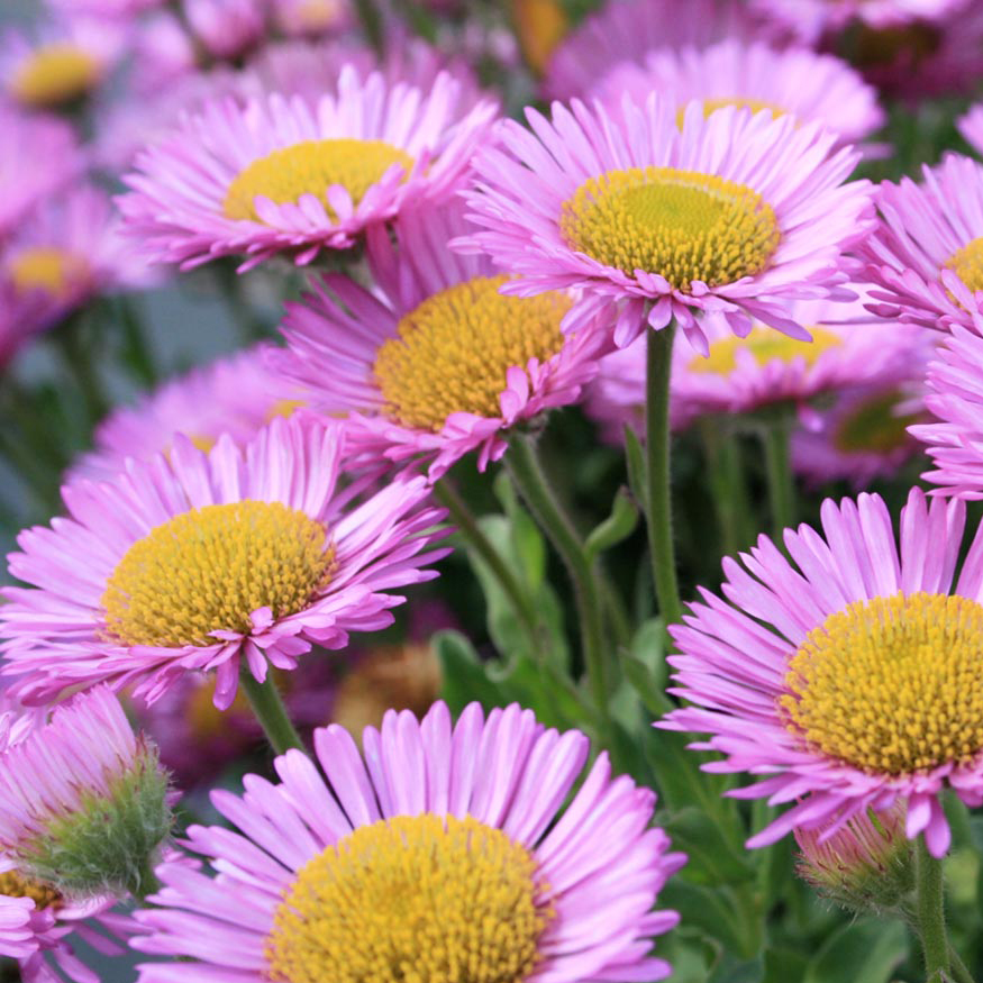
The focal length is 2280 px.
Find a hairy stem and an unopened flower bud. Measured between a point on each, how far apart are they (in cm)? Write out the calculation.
Hairy stem: at (271, 712), depth ≈ 22.2 cm
Unopened flower bud: at (859, 861), depth ≈ 20.3 cm
Offset in the image plane ≈ 5.6 cm
Depth offset = 22.2 - 20.3 = 1.9 cm
Distance = √(offset in the image plane² + depth offset²) = √(5.6² + 1.9²) = 5.9 cm
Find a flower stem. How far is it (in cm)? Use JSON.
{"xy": [661, 471], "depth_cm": 23.4}
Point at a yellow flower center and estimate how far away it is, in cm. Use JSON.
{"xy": [409, 934], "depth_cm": 19.5}
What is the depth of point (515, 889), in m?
0.198
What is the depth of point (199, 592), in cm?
22.8
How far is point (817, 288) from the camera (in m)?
0.216
